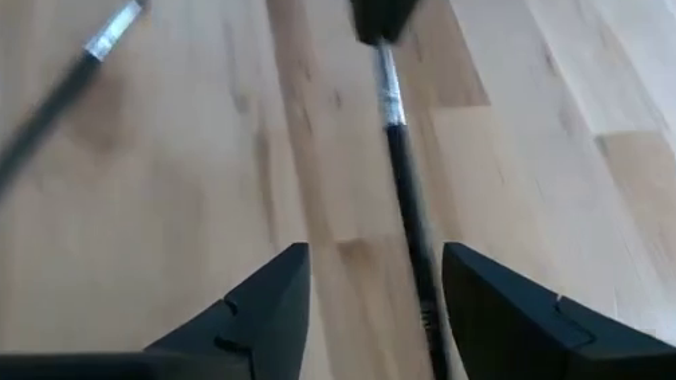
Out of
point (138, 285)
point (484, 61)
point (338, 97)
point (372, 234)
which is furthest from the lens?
point (484, 61)

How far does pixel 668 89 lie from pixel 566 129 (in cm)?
7.1

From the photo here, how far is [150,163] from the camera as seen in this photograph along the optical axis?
14.7cm

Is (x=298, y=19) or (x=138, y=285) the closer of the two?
(x=138, y=285)

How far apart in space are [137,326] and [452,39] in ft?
0.557

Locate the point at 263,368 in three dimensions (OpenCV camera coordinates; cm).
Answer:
(-1.1, 2.6, 6.4)

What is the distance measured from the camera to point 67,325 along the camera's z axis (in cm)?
12.3

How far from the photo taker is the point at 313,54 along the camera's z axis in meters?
0.179

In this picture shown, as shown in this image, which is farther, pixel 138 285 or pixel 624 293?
pixel 624 293

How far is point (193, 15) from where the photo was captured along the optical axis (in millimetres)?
176

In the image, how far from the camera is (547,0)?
8.74 inches

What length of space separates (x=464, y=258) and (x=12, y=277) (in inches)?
4.93

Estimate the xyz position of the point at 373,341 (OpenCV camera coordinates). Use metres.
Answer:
(0.011, 0.047, 0.136)

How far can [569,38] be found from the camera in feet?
0.698

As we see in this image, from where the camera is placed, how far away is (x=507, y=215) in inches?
6.45

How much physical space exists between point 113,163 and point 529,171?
0.154m

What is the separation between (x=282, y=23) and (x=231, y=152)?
0.215 feet

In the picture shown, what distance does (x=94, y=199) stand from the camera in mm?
139

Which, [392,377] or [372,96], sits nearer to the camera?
[392,377]

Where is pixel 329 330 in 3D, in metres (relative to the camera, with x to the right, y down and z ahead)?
(-0.003, 0.043, 0.135)

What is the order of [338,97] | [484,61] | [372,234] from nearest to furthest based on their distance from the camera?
[372,234] < [338,97] < [484,61]

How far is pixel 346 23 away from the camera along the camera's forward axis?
0.622 ft

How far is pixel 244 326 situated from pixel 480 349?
0.048 metres
